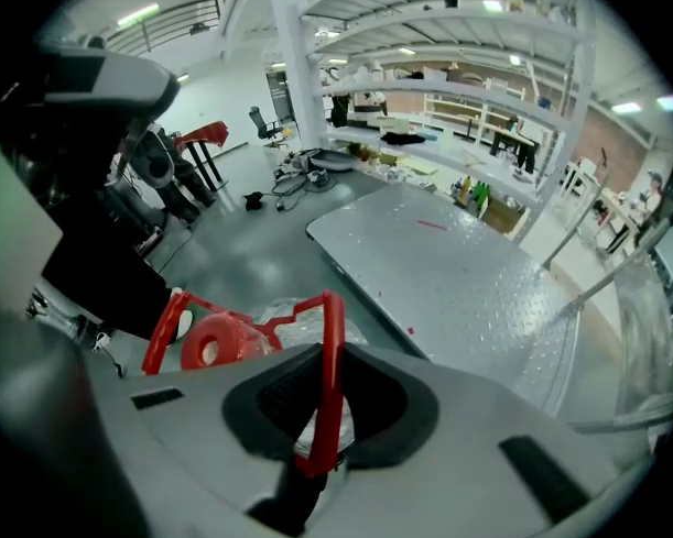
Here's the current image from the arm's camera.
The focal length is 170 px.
I need to know: is pixel column 426, row 178 over 2 meters from the camera? no
Report the point-to-point distance between pixel column 242, row 189 and pixel column 224, row 169. 1.51 meters
What's the camera's distance to pixel column 257, row 210? 1.21 meters
whats closer to the camera pixel column 246, row 241 or pixel column 347, row 243 pixel column 347, row 243
distance from camera to pixel column 332, row 129? 1.51 meters
Check which of pixel column 224, row 169 and pixel column 242, row 189 is farther from the camera. pixel column 224, row 169
How long would a straight line from pixel column 257, row 210 to pixel column 347, row 243 be? 0.98 meters
Estimate the distance that separates pixel column 246, row 241 and pixel column 332, row 129. 1.57 meters
